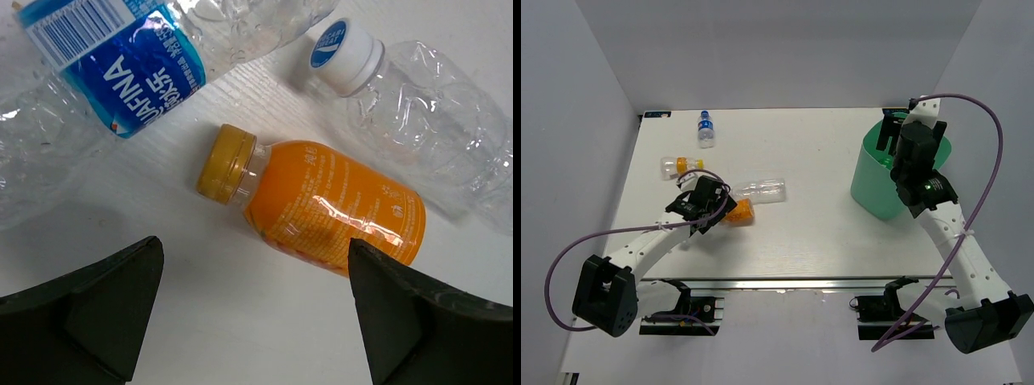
Input: Can you confirm the orange bottle near x=332, y=207 lies to the right of the end effector? Return a boolean.
Output: true
Input: I'd like the distance from the camera to the orange bottle near x=332, y=207. (Unit: meters) Roughly is fine. Just the number.
Output: 0.16
Input: how far from the crushed blue-labelled bottle near x=136, y=76 are the gripper tips right now
(Unit: meters) Roughly is fine. Just the number.
Output: 0.08
